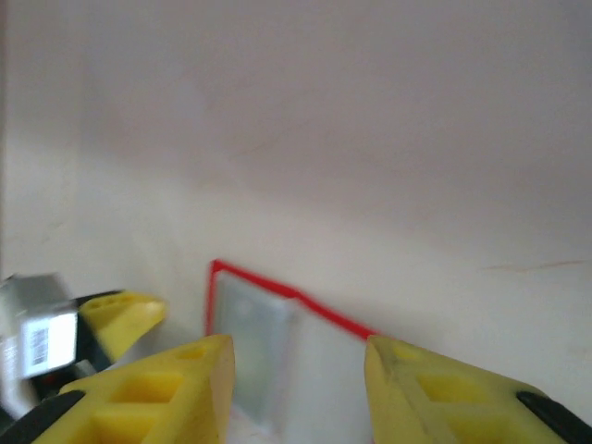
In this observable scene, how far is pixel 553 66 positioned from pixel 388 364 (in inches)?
5.70

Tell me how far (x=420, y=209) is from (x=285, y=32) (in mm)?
136

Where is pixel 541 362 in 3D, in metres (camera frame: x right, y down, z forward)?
(0.104, 0.059, 0.152)

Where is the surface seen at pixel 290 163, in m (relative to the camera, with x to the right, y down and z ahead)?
(-0.002, -0.036, 0.223)

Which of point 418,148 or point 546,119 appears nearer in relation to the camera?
point 546,119

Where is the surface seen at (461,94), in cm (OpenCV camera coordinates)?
(7.7, -5.9, 16.6)

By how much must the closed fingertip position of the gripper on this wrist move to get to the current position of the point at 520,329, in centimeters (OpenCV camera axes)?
(9.6, 1.3, 6.2)

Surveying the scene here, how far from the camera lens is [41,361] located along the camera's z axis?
19.4 cm

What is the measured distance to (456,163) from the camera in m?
0.168

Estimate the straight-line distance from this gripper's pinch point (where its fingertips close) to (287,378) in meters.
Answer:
0.147

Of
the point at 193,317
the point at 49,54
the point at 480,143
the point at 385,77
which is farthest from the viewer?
the point at 49,54

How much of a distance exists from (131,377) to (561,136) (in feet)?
0.561

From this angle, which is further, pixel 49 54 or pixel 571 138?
pixel 49 54

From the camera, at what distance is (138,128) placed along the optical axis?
12.49 inches

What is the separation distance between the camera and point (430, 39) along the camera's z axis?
0.173 meters

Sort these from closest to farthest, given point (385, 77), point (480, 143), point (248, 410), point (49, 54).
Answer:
point (480, 143) < point (385, 77) < point (248, 410) < point (49, 54)

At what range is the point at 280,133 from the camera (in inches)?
8.93

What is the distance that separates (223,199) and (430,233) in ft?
0.472

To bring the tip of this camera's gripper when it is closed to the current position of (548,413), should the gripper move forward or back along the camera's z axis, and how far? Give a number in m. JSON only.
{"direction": "back", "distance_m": 0.035}

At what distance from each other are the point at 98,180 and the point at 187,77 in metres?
0.157

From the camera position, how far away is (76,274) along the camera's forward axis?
396mm

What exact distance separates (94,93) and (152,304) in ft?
0.727

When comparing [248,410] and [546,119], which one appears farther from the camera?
[248,410]

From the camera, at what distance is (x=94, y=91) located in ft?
1.178

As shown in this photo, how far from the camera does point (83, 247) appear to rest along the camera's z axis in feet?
1.257

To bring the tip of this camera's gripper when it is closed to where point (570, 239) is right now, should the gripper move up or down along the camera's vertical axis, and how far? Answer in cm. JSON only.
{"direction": "up", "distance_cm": 2.7}

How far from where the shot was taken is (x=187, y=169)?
0.280m
